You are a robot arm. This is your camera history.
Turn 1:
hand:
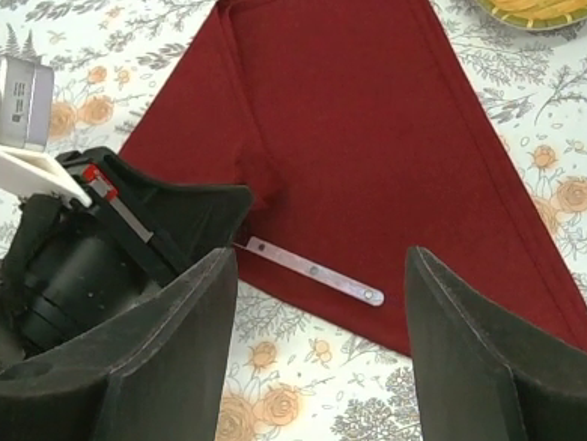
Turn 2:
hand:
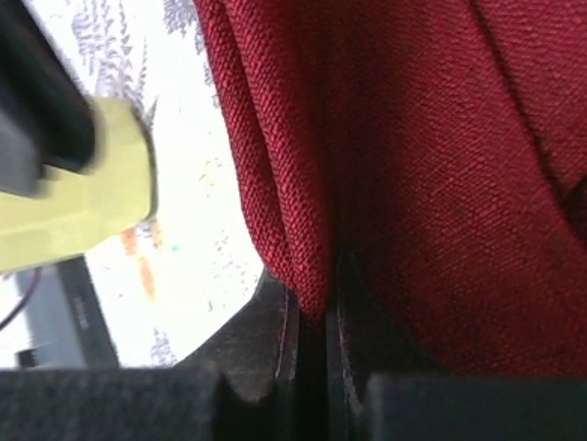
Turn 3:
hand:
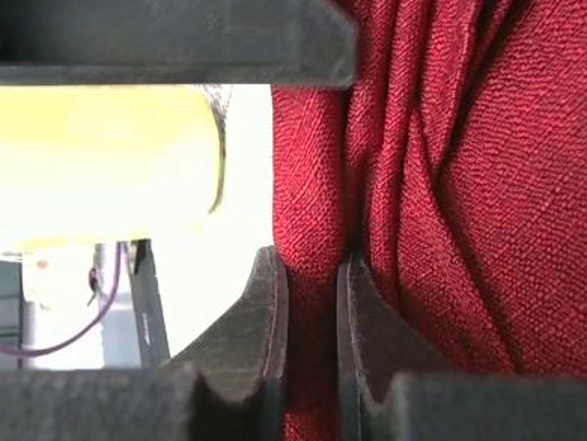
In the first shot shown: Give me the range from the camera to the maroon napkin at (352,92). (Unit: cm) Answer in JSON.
{"estimate_cm": 51.0}
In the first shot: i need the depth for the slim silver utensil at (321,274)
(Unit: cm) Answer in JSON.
{"estimate_cm": 46.4}
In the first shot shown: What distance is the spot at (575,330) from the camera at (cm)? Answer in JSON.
{"estimate_cm": 42.5}
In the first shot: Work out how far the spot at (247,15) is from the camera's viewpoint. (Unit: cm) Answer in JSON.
{"estimate_cm": 55.1}
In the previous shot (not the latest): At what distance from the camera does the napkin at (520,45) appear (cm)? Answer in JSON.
{"estimate_cm": 9.5}
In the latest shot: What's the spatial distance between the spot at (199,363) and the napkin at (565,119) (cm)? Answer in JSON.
{"estimate_cm": 6.9}
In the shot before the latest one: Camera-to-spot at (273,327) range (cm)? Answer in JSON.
{"estimate_cm": 9.5}
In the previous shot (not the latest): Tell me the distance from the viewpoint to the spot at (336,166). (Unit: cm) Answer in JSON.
{"estimate_cm": 13.7}
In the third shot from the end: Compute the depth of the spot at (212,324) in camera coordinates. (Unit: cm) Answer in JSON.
{"estimate_cm": 12.3}
